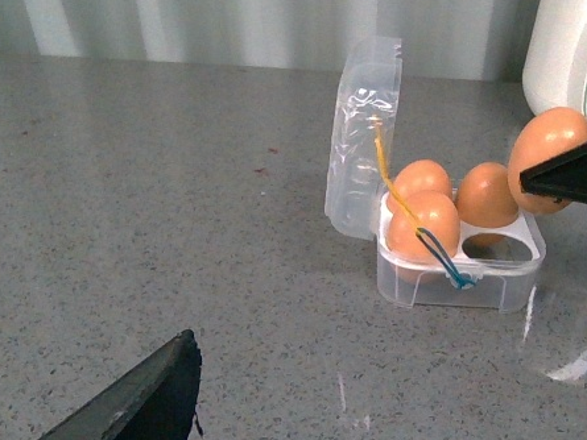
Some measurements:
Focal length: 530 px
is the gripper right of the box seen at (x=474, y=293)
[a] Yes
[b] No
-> b
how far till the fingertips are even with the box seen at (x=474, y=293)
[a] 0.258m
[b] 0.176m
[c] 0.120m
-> b
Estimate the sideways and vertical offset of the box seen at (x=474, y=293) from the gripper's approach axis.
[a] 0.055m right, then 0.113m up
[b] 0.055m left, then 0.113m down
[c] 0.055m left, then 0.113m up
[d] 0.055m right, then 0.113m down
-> d
